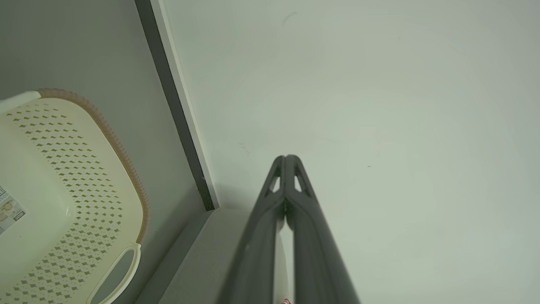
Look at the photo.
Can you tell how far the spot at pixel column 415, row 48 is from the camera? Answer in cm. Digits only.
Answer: 34.8
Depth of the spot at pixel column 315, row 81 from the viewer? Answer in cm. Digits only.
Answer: 40.8
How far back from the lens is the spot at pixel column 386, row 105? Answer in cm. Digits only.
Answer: 39.8
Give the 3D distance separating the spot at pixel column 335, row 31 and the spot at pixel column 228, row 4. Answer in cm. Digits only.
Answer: 18.1
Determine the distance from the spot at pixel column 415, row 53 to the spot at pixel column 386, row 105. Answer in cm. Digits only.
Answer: 9.1
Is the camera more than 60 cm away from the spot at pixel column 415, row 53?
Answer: no
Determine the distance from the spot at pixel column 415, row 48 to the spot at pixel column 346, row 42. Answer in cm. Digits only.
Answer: 11.0
